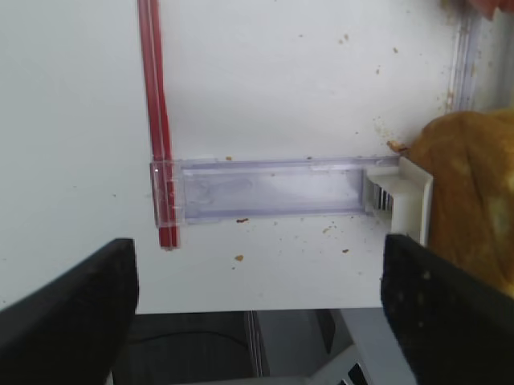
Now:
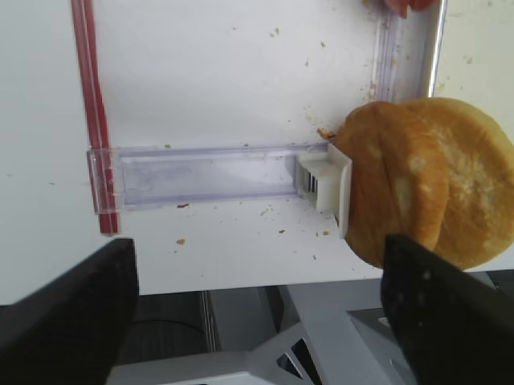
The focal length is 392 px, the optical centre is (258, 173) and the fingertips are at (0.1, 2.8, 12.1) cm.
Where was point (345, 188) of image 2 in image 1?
[427, 207]
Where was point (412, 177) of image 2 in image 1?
[511, 197]
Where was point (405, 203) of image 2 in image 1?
[501, 226]
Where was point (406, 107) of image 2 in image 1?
[497, 118]
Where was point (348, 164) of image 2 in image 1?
[430, 180]
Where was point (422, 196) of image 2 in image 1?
out of view
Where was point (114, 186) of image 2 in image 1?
[175, 199]
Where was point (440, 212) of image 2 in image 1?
out of view
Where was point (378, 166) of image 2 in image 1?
[466, 183]
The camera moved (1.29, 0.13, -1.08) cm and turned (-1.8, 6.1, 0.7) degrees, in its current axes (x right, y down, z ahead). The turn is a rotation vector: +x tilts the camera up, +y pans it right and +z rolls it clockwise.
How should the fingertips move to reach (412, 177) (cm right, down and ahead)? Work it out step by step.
Match in image 1: (511, 197)
Lens distortion: small
Without the rotation = (511, 197) rotated by (1.8, -6.1, -0.7) degrees = (455, 181)
Shift in x = 455 − 412 = 43 px
Pixels from centre = 455 − 258 = 197 px
Depth = (focal length × move right − pixels from centre × move ahead) / shift = (392 × 1.29 − 197 × (-1.08)) / 43 = (505.68 − (-212.76)) / 43 = 718.44 / 43 = 16.7 cm
Right of the camera = (x − centre x) × depth / focal length = (412 − 258) × 16.7 / 392 = 6.6 cm
Down from the camera = (y − centre y) × depth / focal length = (177 − 173) × 16.7 / 392 = 0.2 cm
From the fingertips = (right, down, depth) − fingertips = (6.6, 0.2, 16.7) − (0.1, 2.8, 12.1) = (6.5, -2.6, 4.6) cm
Between the fingers? no
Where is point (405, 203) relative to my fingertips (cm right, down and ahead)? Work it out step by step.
Match in image 1: (501, 226)
Lens distortion: small
Without the rotation = (501, 226) rotated by (1.8, -6.1, -0.7) degrees = (446, 208)
Shift in x = 446 − 405 = 41 px
Pixels from centre = 446 − 258 = 188 px
Depth = (focal length × move right − pixels from centre × move ahead) / shift = (392 × 1.29 − 188 × (-1.08)) / 41 = (505.68 − (-203.04)) / 41 = 708.72 / 41 = 17.3 cm
Right of the camera = (x − centre x) × depth / focal length = (405 − 258) × 17.3 / 392 = 6.5 cm
Down from the camera = (y − centre y) × depth / focal length = (203 − 173) × 17.3 / 392 = 1.3 cm
From the fingertips = (right, down, depth) − fingertips = (6.5, 1.3, 17.3) − (0.1, 2.8, 12.1) = (6.4, -1.5, 5.2) cm
Between the fingers? no
